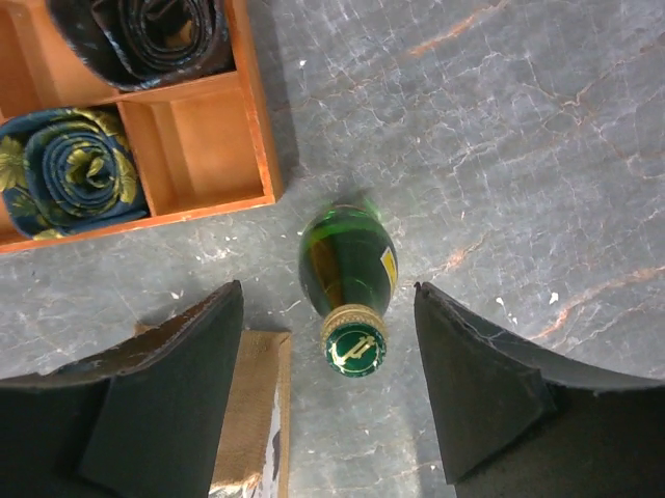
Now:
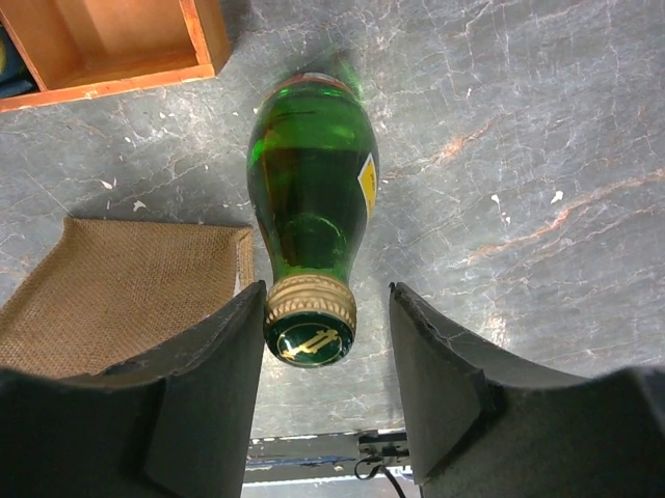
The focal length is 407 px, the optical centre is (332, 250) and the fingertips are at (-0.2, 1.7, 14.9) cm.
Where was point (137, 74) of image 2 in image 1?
[220, 203]
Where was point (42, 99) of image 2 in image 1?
[151, 222]
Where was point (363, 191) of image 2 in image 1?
[385, 269]
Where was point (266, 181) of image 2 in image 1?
[315, 263]
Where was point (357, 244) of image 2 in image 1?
[385, 302]
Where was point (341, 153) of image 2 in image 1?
[368, 243]
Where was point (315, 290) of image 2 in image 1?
[356, 311]
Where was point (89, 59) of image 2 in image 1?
[183, 199]
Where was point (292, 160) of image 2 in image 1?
[334, 245]
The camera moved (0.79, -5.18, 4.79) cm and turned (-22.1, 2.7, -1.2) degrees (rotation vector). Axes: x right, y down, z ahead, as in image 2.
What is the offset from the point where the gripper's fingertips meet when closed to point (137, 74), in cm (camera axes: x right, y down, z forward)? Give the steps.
Match in image 1: (220, 203)
Lens distortion: small
Without the rotation = (220, 203) rotated by (22.1, -2.7, 1.2) degrees = (185, 22)
Parallax in y = 22 - 74 = -52 px
Pixels from centre = 22 - 250 = -228 px
Depth = (focal length × move down - pixels from centre × move ahead) / parallax = (407 × (-5.18) - (-228) × 4.79) / (-52) = (-2108.26 - (-1092.12)) / (-52) = -1016.14 / (-52) = 19.5 cm
Right of the camera ≈ -9.5 cm
Down from the camera ≈ -8.6 cm
Offset = (right, down, depth) - fingertips = (-9.5, -8.6, 19.5) - (-0.2, 1.7, 14.9) = (-9.3, -10.3, 4.6) cm
Between the fingers? no
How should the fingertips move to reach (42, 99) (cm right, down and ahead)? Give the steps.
Match in image 1: (151, 222)
Lens distortion: small
Without the rotation = (151, 222) rotated by (22.1, -2.7, 1.2) degrees = (107, 43)
Parallax in x = 107 - 42 = 65 px
Pixels from centre = 107 - 332 = -225 px
Depth = (focal length × move right - pixels from centre × move ahead) / parallax = (407 × 0.79 - (-225) × 4.79) / 65 = (321.53 - (-1077.75)) / 65 = 1399.28 / 65 = 21.5 cm
Right of the camera ≈ -15.6 cm
Down from the camera ≈ -8.1 cm
Offset = (right, down, depth) - fingertips = (-15.6, -8.1, 21.5) - (-0.2, 1.7, 14.9) = (-15.4, -9.8, 6.6) cm
Between the fingers? no
